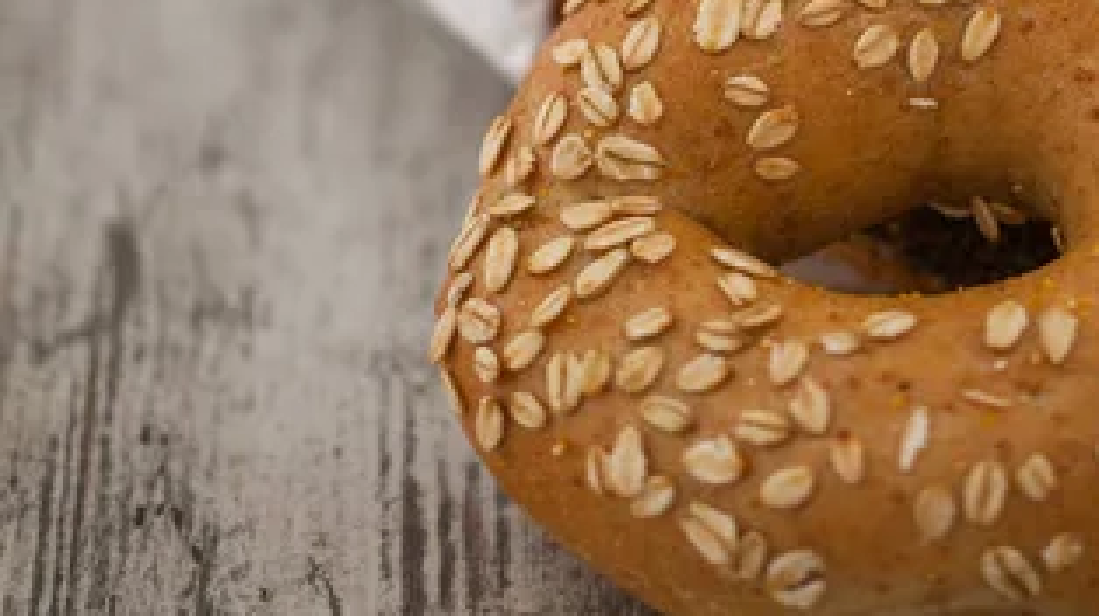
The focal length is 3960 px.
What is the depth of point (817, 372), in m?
0.415
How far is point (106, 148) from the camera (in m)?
0.522
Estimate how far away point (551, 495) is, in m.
0.424
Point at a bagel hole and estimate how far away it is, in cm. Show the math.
Location: (932, 253)
Endpoints: (785, 271), (1055, 236)
Apparent size = √((1055 - 785)² + (271 - 236)²) = 272 px
True size ≈ 3.2 cm
Depth = focal length × true size / apparent size = 3960 × 3.2 / 272 = 46.6 cm
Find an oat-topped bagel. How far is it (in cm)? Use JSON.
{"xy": [929, 390], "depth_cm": 41.3}
